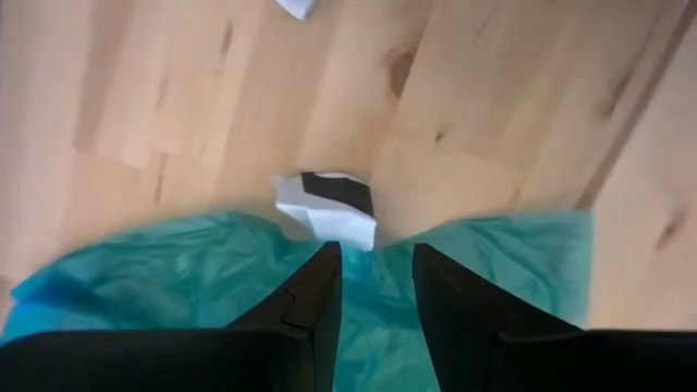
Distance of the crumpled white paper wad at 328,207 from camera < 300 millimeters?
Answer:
yes
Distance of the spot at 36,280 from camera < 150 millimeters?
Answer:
no
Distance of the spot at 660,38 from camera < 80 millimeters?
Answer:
no
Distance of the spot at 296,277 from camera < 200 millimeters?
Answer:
yes
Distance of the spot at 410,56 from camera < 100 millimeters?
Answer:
no
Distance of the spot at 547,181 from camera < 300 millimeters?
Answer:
yes
